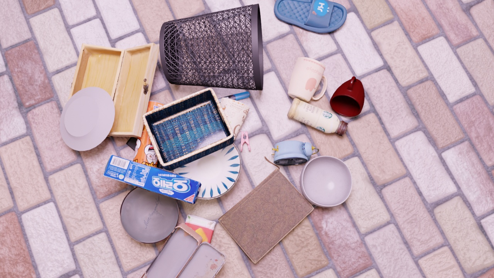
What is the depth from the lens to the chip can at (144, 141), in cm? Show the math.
Edges: (155, 101), (145, 164)
Physical span across the line of sight ≈ 17.0 cm
Apparent span = √((155 − 145)² + (164 − 101)²) = 64 px
Focal length ≈ 350 px
Distance = focal length × physical span / apparent span = 350 × 17.0 / 64 = 93.0 cm
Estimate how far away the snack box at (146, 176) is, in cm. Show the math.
Edges: (106, 165), (198, 193)
Physical span across the line of sight ≈ 23.3 cm
Apparent span = √((198 − 106)² + (193 − 165)²) = 96 px
Distance = focal length × physical span / apparent span = 350 × 23.3 / 96 = 84.9 cm
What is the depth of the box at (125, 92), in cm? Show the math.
Edges: (115, 48), (115, 136)
Physical span across the line of sight ≈ 24.0 cm
Apparent span = 136 − 48 = 88 px
Distance = focal length × physical span / apparent span = 350 × 24.0 / 88 = 95.5 cm
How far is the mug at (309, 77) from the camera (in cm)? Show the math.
Edges: (307, 57), (307, 102)
Physical span across the line of sight ≈ 12.4 cm
Apparent span = 102 − 57 = 45 px
Distance = focal length × physical span / apparent span = 350 × 12.4 / 45 = 96.4 cm
